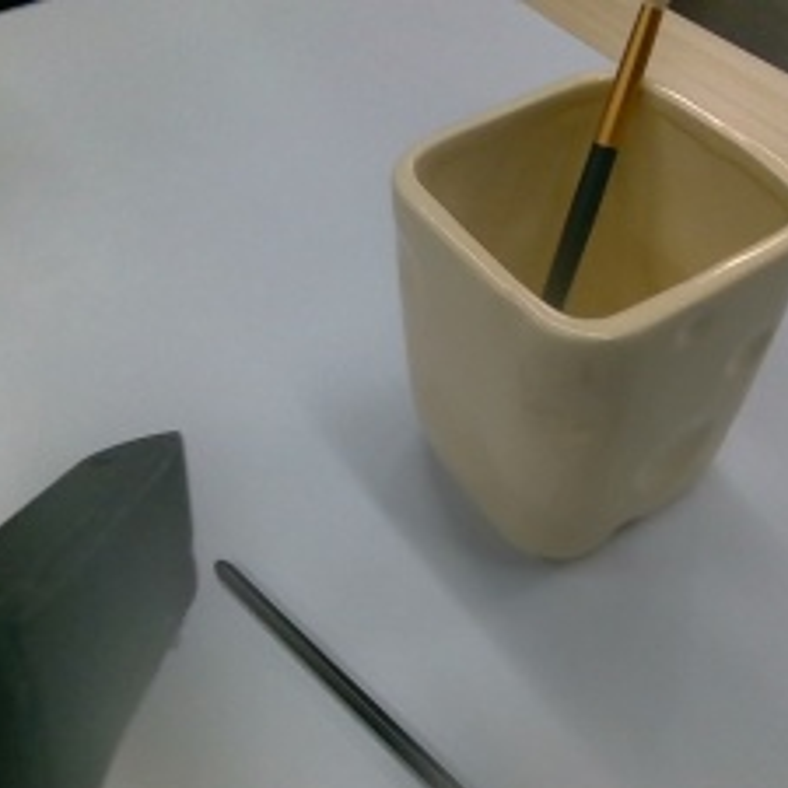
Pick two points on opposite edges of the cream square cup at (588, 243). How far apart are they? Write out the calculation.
Real size ≈ 12.7 cm
Opposite edges: (466, 491), (664, 93)
Size in pixels = √((664 − 466)² + (491 − 93)²) = 445 px
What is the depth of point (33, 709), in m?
0.060
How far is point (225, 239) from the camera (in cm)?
33.9
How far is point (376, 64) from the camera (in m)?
0.421
